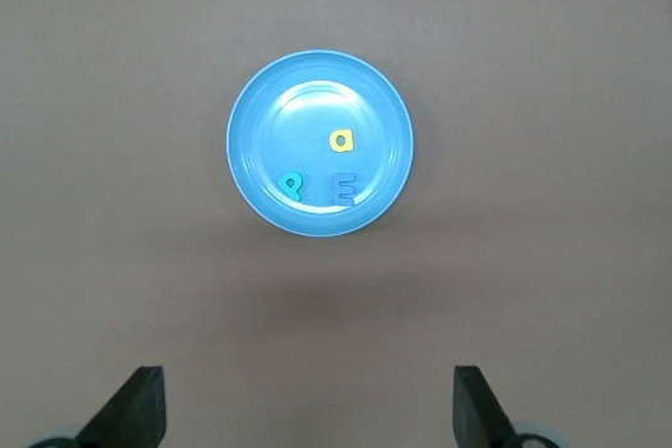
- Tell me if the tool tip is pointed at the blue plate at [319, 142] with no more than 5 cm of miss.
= no
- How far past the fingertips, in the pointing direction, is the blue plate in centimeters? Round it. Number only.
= 38
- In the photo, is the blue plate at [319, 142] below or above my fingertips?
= above
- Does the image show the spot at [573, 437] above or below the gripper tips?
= below
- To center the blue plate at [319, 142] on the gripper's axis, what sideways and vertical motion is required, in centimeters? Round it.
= left by 1, then up by 8
